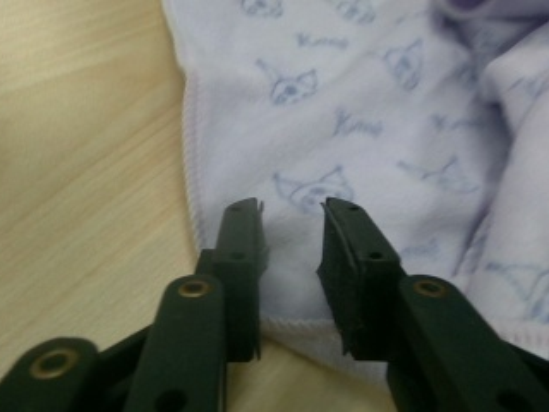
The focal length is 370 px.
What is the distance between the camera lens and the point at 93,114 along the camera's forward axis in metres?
0.133

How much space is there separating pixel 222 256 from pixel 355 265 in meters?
0.027

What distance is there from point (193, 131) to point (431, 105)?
0.365ft

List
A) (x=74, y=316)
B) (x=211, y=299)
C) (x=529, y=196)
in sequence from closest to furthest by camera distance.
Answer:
(x=211, y=299), (x=74, y=316), (x=529, y=196)

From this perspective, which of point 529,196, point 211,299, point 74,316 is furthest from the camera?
point 529,196

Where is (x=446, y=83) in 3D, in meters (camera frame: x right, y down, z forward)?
(0.081, -0.058, 0.179)

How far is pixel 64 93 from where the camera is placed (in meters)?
0.134

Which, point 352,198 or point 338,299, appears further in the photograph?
point 352,198

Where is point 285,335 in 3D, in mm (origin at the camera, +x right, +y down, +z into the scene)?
(3, 31, 90)

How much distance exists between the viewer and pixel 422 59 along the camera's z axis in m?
0.179

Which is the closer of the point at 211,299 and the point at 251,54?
the point at 211,299

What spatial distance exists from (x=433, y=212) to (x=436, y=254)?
0.016 metres

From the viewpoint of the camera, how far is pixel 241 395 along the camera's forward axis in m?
0.102

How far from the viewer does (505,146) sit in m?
0.165

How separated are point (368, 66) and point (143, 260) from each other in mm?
128

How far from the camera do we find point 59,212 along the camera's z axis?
4.40 inches

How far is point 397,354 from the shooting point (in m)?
0.073

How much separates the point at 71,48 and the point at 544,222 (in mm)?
189

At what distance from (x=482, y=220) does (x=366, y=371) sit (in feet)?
0.233

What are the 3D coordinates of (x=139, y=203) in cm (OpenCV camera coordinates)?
(-4.4, -0.1, 12.0)

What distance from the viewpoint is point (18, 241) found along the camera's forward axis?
0.342 ft

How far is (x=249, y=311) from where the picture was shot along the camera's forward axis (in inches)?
2.92
